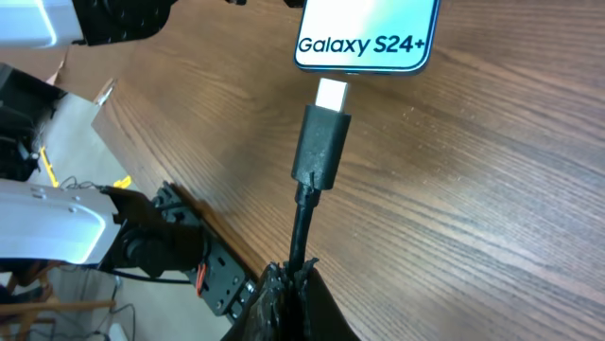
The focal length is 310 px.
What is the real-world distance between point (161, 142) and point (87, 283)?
6.968 ft

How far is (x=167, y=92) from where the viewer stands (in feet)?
2.11

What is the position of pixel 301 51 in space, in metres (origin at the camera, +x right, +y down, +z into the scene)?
(0.001, -0.068, 0.177)

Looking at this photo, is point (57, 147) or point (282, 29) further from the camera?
point (57, 147)

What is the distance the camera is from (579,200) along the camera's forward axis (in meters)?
0.27

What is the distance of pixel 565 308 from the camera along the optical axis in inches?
9.88

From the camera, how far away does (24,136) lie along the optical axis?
11.334 ft

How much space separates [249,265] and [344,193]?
0.541 ft

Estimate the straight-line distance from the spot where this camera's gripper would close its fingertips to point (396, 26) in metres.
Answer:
0.13

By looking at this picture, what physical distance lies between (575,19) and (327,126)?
376 mm

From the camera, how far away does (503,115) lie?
0.31 metres

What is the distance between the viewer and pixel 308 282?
0.08 m

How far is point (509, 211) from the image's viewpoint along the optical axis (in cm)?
28.8

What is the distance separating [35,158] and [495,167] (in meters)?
4.30

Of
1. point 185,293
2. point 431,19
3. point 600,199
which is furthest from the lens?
point 185,293

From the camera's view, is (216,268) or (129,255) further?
(216,268)

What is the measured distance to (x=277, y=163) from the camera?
44.3 centimetres

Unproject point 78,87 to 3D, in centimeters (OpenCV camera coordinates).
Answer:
(-52.9, -19.5, 72.8)

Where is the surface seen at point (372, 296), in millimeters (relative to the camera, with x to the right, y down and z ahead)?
(79, 136, 327)

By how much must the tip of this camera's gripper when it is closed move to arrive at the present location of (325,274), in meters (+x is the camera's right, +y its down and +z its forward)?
(0.031, 0.088, 0.266)

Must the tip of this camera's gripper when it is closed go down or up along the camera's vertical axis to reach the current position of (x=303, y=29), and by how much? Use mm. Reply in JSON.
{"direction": "up", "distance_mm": 116}

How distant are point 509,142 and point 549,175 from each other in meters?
0.04

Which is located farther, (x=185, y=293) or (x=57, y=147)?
(x=57, y=147)

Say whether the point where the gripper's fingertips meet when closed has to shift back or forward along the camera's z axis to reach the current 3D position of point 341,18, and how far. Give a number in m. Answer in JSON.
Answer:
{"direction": "forward", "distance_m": 0.075}

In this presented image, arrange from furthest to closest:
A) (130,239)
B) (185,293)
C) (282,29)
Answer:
(185,293), (282,29), (130,239)

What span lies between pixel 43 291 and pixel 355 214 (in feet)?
7.67

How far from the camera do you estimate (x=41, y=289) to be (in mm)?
1869
